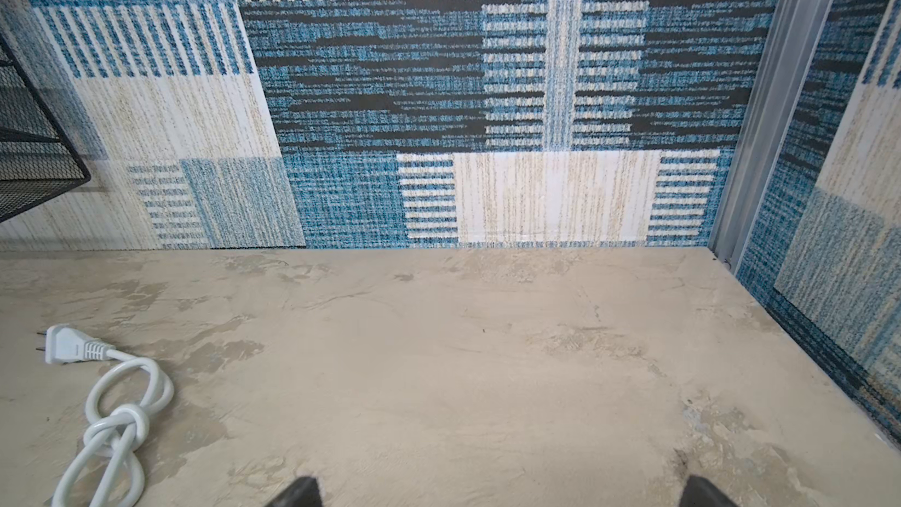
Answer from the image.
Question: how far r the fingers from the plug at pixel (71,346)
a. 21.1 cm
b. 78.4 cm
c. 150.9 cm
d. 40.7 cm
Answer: d.

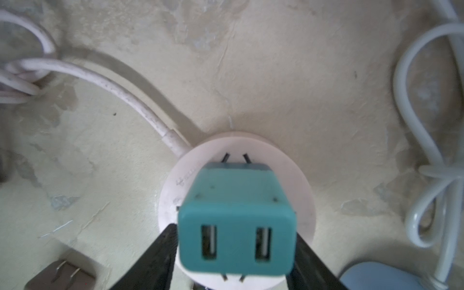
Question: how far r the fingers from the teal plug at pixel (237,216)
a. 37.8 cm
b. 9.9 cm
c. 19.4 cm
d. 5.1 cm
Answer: d.

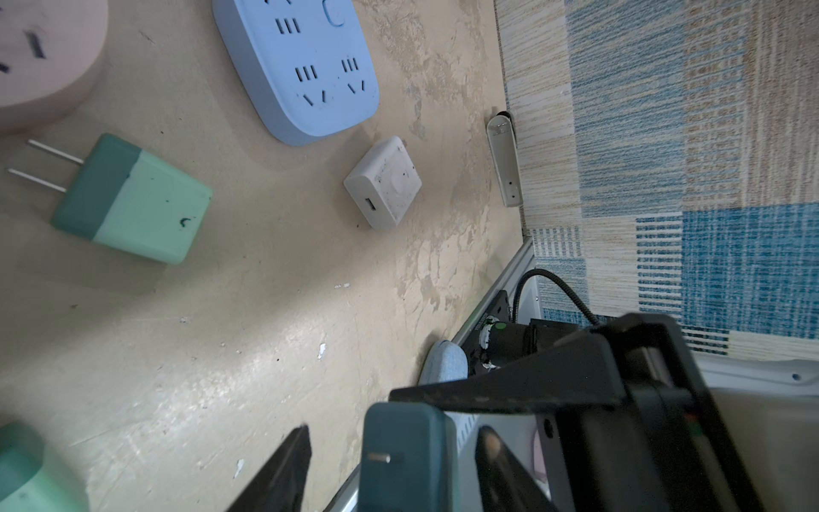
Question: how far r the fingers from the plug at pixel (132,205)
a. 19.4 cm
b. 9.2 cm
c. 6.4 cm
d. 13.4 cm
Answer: d.

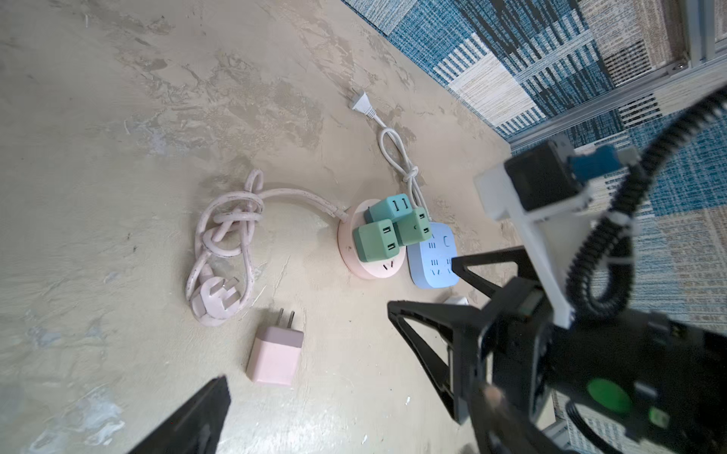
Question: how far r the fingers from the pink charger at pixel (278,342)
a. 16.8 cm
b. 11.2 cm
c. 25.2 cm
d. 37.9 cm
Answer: a.

